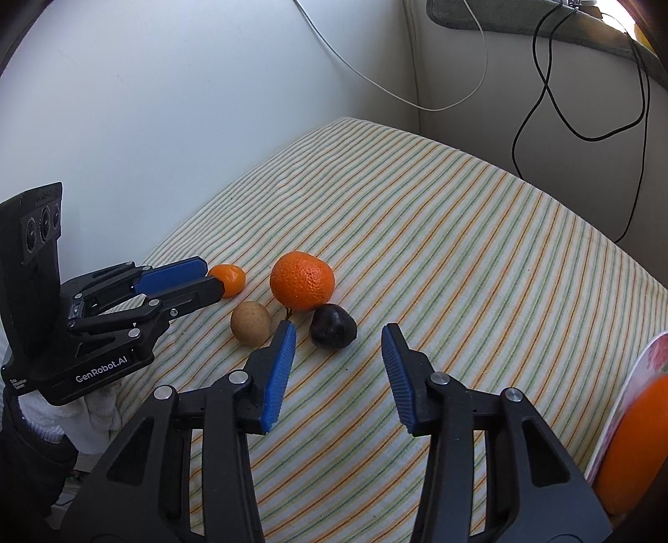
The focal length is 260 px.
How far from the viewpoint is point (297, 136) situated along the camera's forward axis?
28.9cm

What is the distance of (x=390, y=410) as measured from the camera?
0.105m

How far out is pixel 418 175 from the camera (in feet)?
0.627

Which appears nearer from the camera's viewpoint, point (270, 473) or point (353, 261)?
point (270, 473)

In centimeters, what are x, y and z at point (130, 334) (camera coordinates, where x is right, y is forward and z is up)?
(-9.6, 8.9, -3.4)

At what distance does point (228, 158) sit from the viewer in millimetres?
250

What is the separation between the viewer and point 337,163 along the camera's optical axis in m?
0.227

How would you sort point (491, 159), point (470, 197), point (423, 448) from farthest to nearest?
point (491, 159) → point (470, 197) → point (423, 448)

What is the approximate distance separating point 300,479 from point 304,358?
0.066 meters

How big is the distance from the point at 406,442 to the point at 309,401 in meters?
0.052

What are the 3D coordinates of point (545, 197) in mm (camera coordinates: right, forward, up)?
(166, 147, 52)

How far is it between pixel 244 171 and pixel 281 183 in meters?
0.075

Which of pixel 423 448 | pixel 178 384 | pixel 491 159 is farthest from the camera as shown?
pixel 491 159

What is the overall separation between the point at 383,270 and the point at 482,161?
0.142 metres

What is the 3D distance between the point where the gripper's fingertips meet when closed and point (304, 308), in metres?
0.022

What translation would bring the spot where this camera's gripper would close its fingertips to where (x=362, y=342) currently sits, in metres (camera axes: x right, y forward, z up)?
(0.013, 0.000, -0.005)

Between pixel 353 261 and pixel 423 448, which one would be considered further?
pixel 353 261

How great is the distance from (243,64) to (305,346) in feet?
0.884

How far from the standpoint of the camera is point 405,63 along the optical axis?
1.030ft

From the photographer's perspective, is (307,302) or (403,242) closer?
(307,302)

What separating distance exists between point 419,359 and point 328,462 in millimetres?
68

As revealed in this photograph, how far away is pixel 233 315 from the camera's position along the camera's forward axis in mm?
136

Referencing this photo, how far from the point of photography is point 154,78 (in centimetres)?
14.4

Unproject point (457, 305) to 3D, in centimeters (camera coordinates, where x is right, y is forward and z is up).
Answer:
(6.6, 12.5, -2.2)

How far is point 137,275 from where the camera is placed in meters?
0.142

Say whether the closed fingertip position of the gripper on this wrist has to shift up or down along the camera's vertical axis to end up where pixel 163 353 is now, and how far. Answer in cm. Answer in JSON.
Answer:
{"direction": "down", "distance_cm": 2.9}

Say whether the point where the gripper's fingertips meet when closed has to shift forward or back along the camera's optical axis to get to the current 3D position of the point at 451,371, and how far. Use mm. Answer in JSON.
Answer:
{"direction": "back", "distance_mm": 23}
